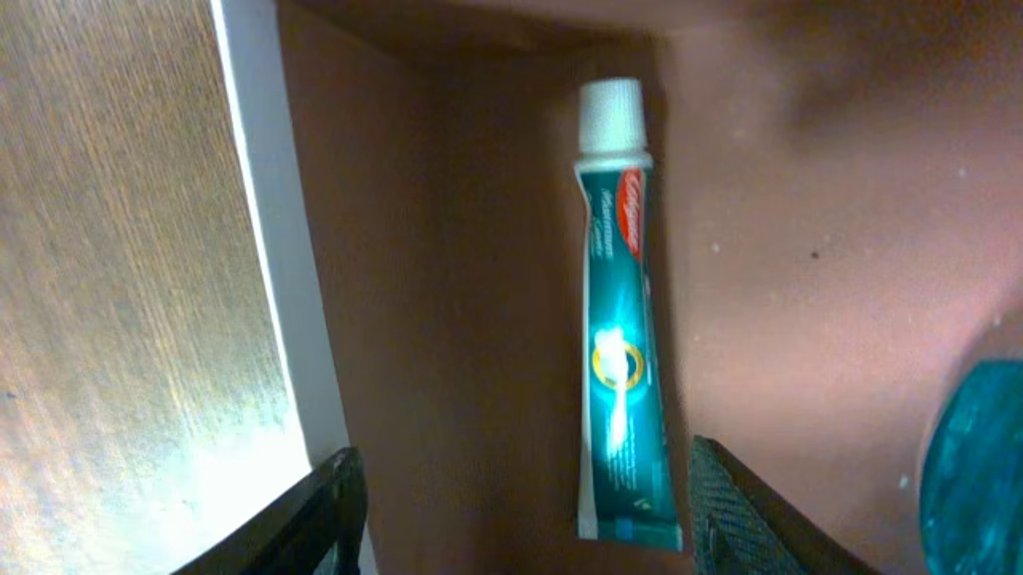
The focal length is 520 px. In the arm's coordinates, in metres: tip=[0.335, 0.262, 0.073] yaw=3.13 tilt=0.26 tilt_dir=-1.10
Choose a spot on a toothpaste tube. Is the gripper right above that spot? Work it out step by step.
Toothpaste tube: pixel (627, 502)
Going straight down, the gripper lands at: (537, 343)
Error right in the picture ≈ 0.031 m
Error up in the picture ≈ -0.048 m
Picture right, in the arm's axes = (cos(yaw), sin(yaw)) = (cos(3.13), sin(3.13)) = (-1.000, 0.012)
Picture up, in the arm's axes = (-sin(yaw), cos(yaw)) = (-0.012, -1.000)
Move = error right × picture right + error up × picture up = 0.031 × (-1.000, 0.012) + (-0.048) × (-0.012, -1.000) = (-0.030, 0.048) m
Target = tip + move = (0.335, 0.262) + (-0.030, 0.048) = (0.305, 0.310) m
Distance to move = √((-0.030)² + 0.048²) = 0.057 m
Lined up (within 0.02 m)? 0.057 ≥ 0.02, so no
